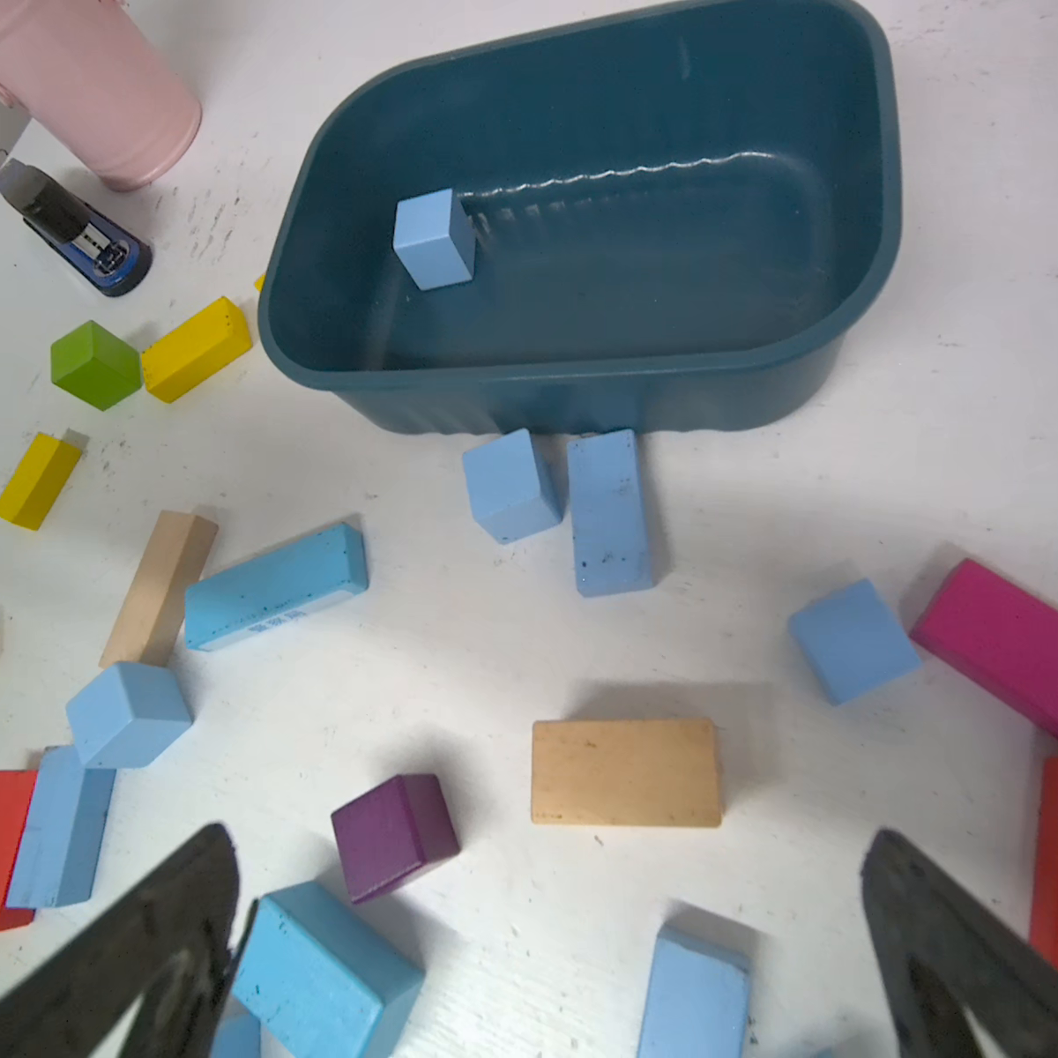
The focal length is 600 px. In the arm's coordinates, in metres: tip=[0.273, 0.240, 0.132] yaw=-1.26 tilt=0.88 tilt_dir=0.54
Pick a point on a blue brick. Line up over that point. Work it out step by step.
Blue brick: at (325, 972)
Where the gripper would land: (641, 827)
Error right in the picture ≈ -0.107 m
Error up in the picture ≈ -0.043 m
Picture right, in the arm's axes = (cos(yaw), sin(yaw)) = (cos(-1.26), sin(-1.26)) = (0.306, -0.952)
Picture up, in the arm's axes = (-sin(yaw), cos(yaw)) = (0.952, 0.306)
Move = error right · picture right + error up · picture up = -0.107 · (0.306, -0.952) + (-0.043) · (0.952, 0.306) = (-0.074, 0.089) m
Goal = tip + move = (0.273, 0.240) + (-0.074, 0.089) = (0.199, 0.329) m
Distance to move = √((-0.074)² + 0.089²) = 0.116 m
Lined up before moving (within 0.02 m)? 0.116 ≥ 0.02, so no
